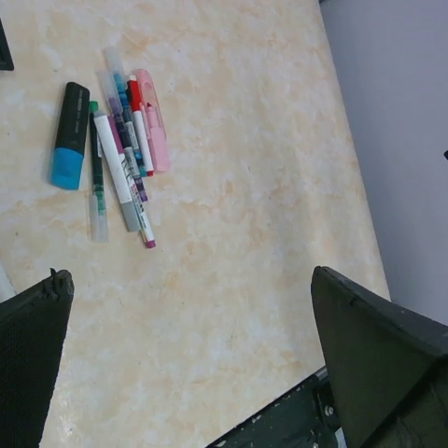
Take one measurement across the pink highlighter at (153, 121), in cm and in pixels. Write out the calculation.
True size ≈ 12.2 cm
Opposite edges: (144, 70), (163, 172)
Apparent size = √((163 − 144)² + (172 − 70)²) = 104 px
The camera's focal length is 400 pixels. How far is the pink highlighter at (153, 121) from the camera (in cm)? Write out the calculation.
Depth = focal length × true size / apparent size = 400 × 12.2 / 104 = 46.9 cm
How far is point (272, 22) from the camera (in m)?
0.698
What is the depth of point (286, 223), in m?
0.605
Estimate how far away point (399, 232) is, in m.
0.849
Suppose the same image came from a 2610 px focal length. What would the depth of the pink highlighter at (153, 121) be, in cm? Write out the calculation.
Depth = focal length × true size / apparent size = 2610 × 12.2 / 104 = 306.2 cm
